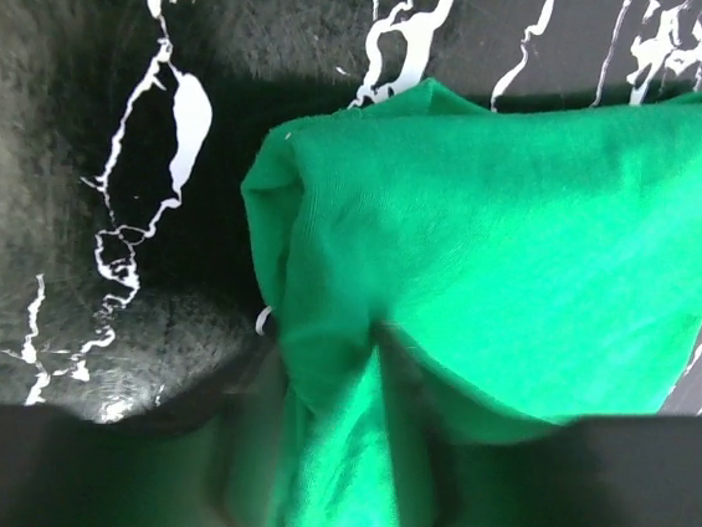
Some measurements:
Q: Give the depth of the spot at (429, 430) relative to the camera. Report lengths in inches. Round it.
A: 3 in
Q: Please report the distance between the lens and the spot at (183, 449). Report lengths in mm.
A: 60 mm
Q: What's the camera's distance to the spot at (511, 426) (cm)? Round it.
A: 7 cm
